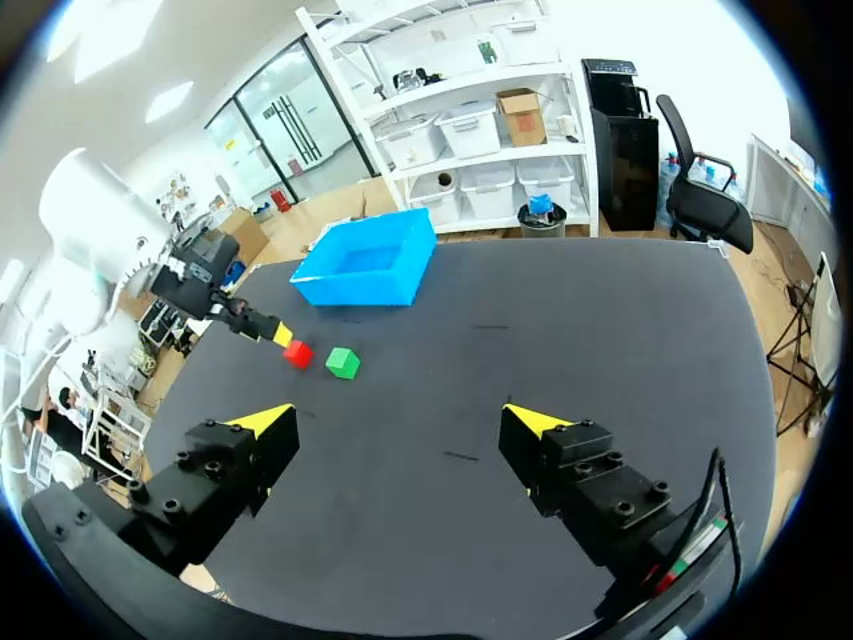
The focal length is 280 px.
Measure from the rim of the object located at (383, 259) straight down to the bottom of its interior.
3 inches

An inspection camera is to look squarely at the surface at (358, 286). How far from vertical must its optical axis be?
89 degrees

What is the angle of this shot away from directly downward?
44 degrees

